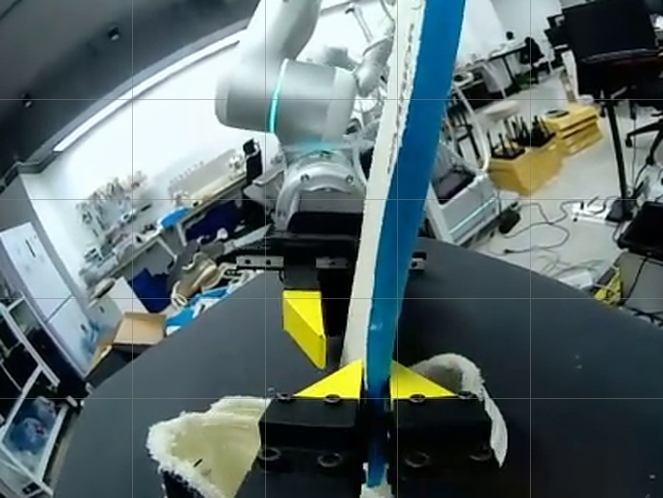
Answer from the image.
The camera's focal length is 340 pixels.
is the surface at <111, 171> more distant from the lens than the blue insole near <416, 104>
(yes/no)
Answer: yes
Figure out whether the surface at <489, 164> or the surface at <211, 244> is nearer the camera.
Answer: the surface at <211, 244>
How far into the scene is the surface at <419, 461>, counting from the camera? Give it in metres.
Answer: 0.065 metres
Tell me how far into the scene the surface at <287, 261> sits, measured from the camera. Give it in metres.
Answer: 0.235 metres
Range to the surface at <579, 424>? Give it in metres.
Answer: 0.131 metres
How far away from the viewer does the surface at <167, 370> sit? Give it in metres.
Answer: 0.450 metres
